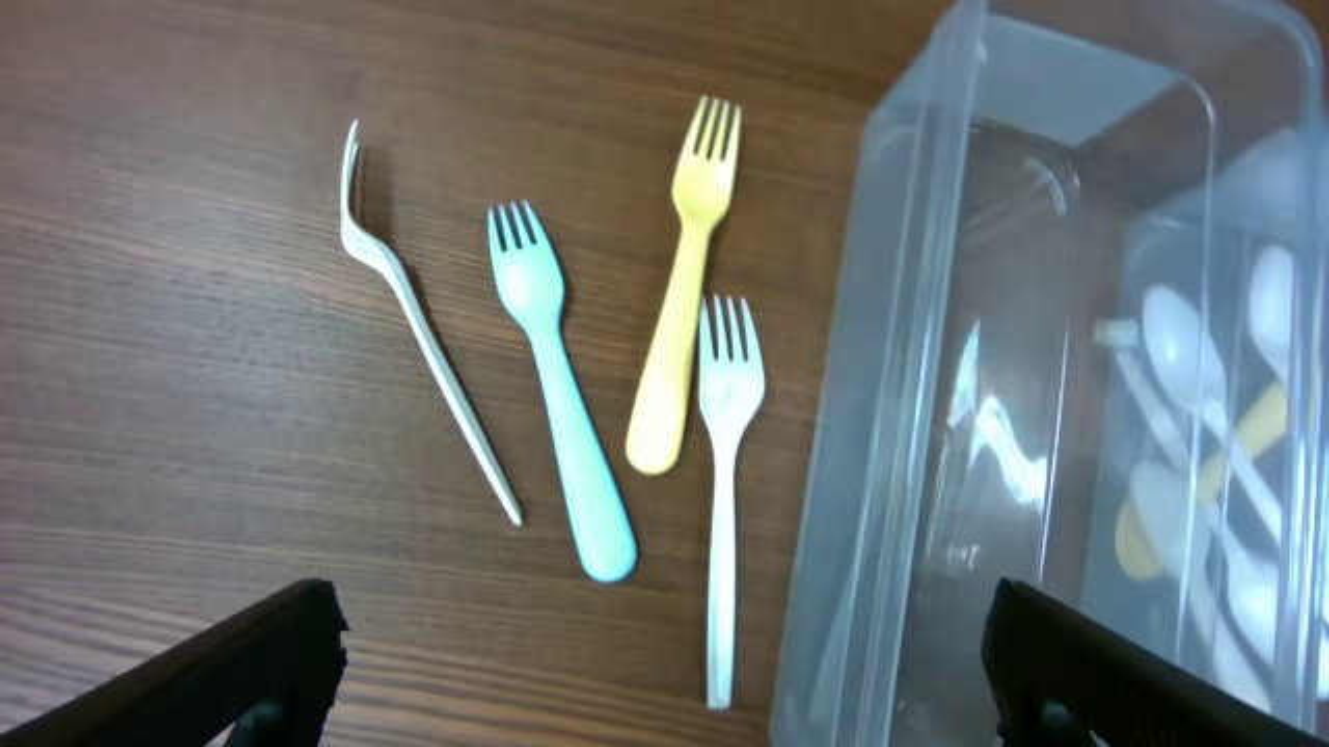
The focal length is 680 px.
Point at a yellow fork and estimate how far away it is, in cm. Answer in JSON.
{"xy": [702, 175], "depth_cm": 28.8}
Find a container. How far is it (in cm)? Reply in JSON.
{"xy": [1091, 177], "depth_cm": 32.1}
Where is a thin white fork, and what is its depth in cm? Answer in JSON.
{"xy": [362, 245], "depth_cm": 25.9}
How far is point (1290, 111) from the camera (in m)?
0.254
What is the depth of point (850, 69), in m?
0.312
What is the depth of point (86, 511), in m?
0.240
